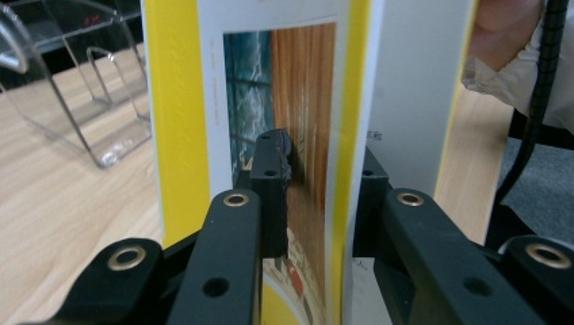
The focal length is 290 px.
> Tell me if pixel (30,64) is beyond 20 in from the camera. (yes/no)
No
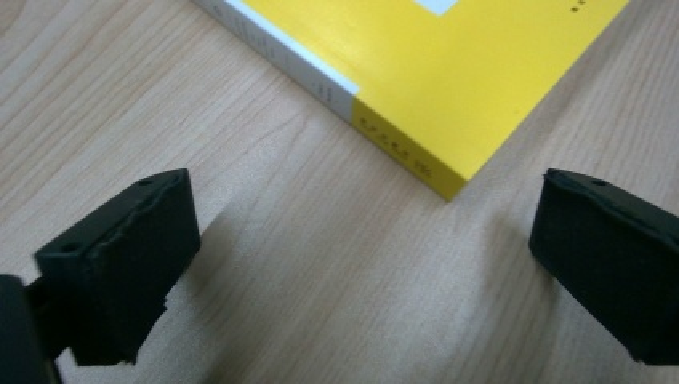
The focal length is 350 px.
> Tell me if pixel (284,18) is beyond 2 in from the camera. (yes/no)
Yes
